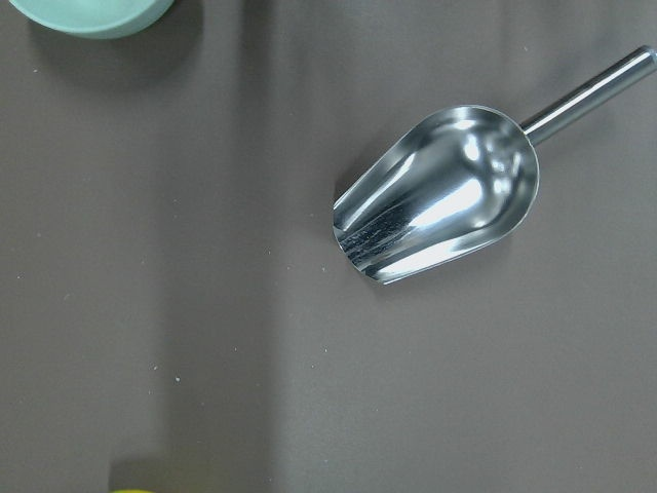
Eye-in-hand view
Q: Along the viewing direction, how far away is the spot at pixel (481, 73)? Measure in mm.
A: 356
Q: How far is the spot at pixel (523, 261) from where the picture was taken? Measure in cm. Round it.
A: 36
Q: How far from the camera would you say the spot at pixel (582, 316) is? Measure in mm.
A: 361
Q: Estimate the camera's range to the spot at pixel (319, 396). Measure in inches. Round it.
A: 14
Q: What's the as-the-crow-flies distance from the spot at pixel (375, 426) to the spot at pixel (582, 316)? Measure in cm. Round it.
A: 18
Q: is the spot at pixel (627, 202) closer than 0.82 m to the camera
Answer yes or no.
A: yes
